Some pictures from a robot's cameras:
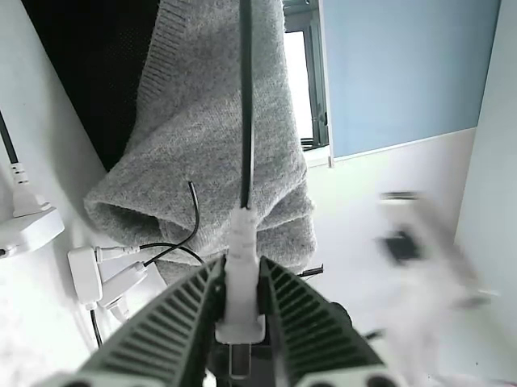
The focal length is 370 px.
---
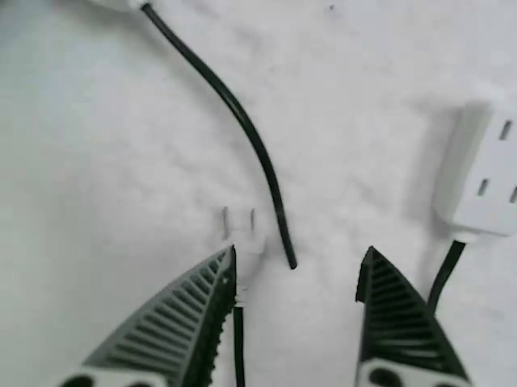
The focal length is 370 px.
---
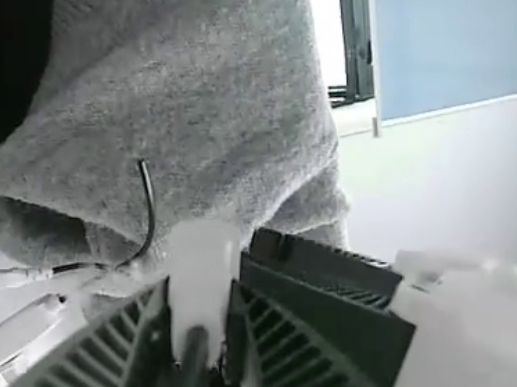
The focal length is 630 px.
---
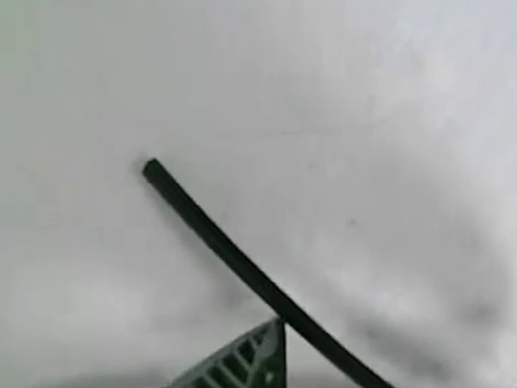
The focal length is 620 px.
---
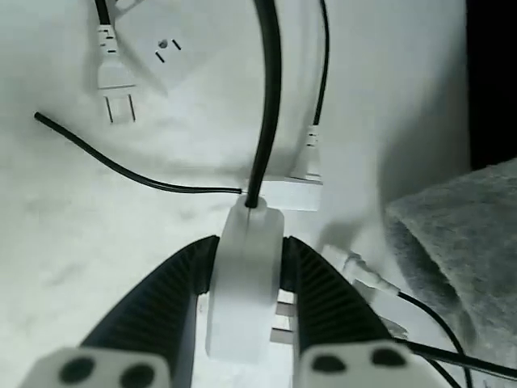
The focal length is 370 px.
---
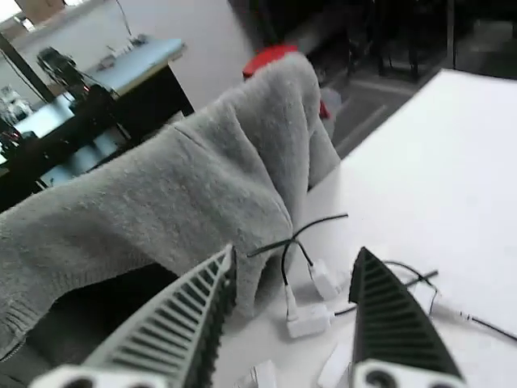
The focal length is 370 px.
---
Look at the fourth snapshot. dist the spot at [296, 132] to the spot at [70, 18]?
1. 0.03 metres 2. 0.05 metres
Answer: 2
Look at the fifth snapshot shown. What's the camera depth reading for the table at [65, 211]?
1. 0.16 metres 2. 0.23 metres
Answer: 2
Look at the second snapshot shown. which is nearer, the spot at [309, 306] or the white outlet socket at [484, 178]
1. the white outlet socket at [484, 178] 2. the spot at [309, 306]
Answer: 1
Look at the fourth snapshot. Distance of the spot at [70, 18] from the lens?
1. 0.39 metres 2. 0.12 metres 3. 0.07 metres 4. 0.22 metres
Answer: 2
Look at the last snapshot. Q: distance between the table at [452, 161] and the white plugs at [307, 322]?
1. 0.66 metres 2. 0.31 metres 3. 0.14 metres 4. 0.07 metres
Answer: 2
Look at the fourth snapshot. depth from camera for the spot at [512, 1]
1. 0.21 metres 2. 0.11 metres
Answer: 2
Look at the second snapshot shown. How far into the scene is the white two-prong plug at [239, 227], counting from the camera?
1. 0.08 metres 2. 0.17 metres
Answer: 2
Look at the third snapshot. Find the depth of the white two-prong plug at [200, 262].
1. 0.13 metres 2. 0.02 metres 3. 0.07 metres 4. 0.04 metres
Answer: 1
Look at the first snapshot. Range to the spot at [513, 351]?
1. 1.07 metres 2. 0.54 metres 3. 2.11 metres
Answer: 3
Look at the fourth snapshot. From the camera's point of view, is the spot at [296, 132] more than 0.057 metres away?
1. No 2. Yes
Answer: 2
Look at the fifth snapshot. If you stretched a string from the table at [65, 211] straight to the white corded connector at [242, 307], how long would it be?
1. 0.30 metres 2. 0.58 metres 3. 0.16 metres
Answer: 3
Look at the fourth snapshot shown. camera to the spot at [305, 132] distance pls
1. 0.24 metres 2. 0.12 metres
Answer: 2
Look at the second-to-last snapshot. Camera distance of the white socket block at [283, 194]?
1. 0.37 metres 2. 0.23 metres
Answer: 2
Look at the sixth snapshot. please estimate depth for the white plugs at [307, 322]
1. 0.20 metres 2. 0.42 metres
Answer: 2
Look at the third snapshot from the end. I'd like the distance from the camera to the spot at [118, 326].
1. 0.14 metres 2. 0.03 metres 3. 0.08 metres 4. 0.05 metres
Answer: 1
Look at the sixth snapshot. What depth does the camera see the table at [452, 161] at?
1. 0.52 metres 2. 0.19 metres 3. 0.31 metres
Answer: 1
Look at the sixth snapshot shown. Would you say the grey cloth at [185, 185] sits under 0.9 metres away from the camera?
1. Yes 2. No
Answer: 1
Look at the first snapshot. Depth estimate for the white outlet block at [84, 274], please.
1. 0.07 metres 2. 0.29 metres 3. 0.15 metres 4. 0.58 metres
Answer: 2
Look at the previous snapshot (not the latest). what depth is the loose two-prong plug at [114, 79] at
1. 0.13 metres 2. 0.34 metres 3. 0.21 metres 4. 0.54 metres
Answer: 3
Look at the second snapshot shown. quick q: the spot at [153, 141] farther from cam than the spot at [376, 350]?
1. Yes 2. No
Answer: 1
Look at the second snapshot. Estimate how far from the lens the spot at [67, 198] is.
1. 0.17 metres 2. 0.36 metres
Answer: 1
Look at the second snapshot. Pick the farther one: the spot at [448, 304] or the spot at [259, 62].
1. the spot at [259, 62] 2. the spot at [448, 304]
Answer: 2
